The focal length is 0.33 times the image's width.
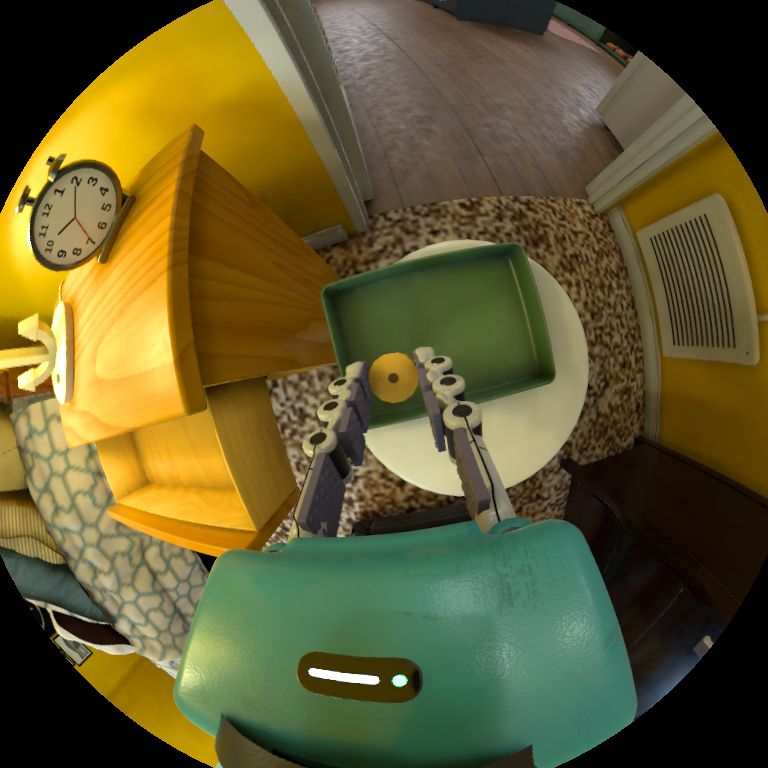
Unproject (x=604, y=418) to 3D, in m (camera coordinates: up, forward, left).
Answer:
(-0.121, 0.644, -0.772)

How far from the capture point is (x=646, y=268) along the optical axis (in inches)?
18.36

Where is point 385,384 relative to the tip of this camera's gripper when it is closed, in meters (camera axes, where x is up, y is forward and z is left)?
(0.000, 0.011, 0.004)

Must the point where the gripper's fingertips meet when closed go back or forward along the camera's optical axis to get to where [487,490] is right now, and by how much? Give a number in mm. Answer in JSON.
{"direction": "back", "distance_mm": 90}

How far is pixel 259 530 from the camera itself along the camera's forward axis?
0.652 ft

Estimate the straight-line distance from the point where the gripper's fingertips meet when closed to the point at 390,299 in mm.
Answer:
126

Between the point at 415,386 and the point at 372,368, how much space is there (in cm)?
2.9

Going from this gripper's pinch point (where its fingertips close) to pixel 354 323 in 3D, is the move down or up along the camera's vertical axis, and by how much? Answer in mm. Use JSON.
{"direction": "up", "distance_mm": 61}

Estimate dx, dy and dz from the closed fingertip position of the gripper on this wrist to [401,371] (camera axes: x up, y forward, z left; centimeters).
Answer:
(0.8, 0.9, -0.6)

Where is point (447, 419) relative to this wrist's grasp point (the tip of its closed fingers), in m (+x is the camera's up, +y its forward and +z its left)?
(-0.013, -0.060, -0.018)

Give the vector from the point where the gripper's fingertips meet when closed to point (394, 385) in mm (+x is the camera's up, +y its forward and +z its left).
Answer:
(-1, 11, -1)

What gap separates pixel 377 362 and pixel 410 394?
0.095ft

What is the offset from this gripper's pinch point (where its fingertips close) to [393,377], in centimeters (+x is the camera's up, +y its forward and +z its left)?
(0.4, 1.0, -0.1)

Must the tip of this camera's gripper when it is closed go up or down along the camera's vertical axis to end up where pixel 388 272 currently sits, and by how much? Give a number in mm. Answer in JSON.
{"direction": "up", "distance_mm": 104}

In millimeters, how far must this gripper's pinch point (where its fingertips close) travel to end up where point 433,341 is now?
112

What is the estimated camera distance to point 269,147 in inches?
9.92

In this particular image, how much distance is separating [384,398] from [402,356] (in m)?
0.03

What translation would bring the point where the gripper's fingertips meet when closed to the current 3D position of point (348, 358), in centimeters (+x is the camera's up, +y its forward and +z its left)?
(2.6, 10.3, 4.1)

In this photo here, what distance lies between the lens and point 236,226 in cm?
21.2

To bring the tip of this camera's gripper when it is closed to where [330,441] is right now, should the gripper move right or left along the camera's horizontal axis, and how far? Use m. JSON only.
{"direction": "left", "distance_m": 0.026}
